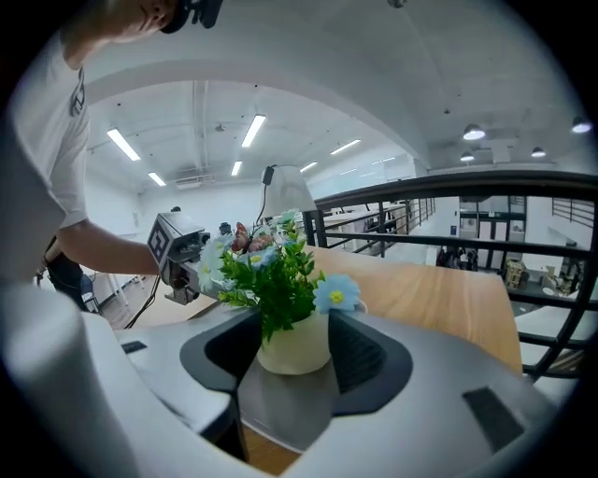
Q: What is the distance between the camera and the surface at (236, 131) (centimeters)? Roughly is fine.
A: 303
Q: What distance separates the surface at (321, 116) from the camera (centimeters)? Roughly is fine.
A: 301
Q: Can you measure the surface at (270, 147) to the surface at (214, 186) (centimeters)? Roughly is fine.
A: 278
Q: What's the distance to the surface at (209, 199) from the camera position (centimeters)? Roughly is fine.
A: 509
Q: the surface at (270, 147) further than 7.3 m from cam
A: no
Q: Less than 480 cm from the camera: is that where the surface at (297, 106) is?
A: yes
